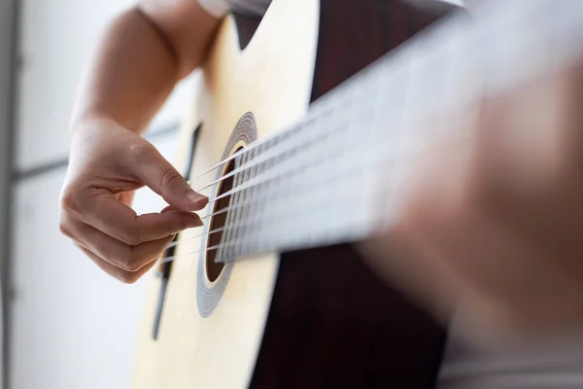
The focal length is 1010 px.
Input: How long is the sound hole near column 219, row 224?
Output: The true length of the sound hole near column 219, row 224, not its pixel size, is 9.8 cm.
